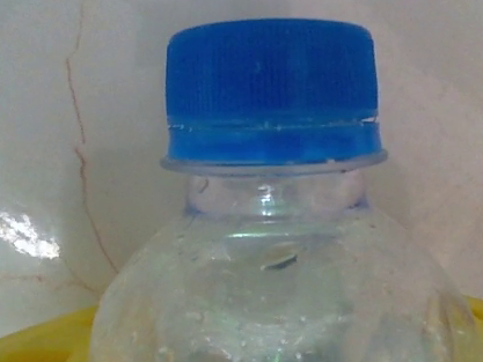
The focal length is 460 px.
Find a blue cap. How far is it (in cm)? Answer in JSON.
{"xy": [264, 91], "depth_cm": 6.8}
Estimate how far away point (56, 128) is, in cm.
8.6
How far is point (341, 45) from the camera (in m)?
0.072
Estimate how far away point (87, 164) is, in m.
0.089
